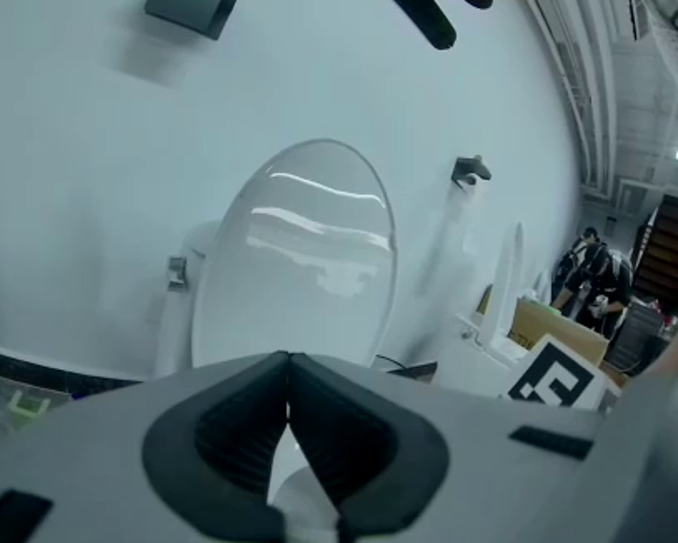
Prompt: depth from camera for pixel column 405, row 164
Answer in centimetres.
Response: It's roughly 81.0 centimetres from the lens.

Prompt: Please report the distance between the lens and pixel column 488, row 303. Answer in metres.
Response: 1.007 metres from the camera.

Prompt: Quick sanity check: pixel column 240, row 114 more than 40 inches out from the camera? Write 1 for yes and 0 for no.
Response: 0

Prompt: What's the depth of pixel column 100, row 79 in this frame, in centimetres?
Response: The camera is 26.2 centimetres from pixel column 100, row 79.

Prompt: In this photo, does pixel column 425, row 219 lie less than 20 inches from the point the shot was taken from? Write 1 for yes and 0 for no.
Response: 0

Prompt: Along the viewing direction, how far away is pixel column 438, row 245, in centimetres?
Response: Somewhere near 110.5 centimetres.

